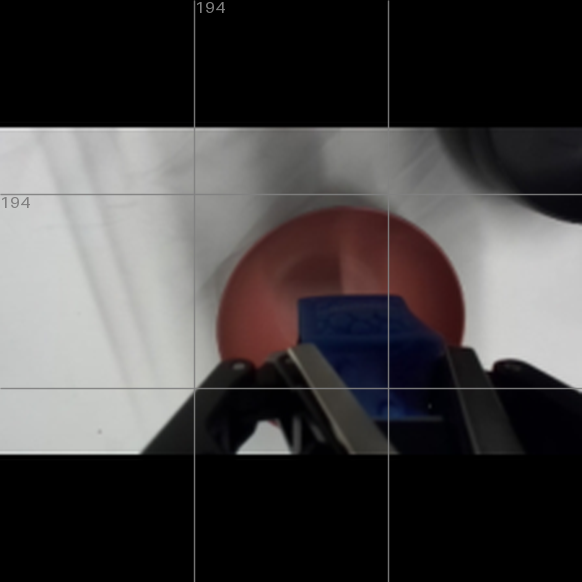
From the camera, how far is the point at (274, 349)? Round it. approximately 28 cm
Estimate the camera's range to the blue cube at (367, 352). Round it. approximately 12 cm
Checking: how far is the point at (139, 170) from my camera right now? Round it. approximately 24 cm
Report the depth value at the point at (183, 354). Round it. approximately 29 cm
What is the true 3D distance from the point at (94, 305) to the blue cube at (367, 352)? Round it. approximately 25 cm
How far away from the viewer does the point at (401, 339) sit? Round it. approximately 12 cm
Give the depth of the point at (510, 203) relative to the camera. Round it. approximately 26 cm
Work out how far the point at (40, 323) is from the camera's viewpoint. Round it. approximately 27 cm
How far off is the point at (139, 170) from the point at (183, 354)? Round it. approximately 16 cm
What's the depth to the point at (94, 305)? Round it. approximately 27 cm
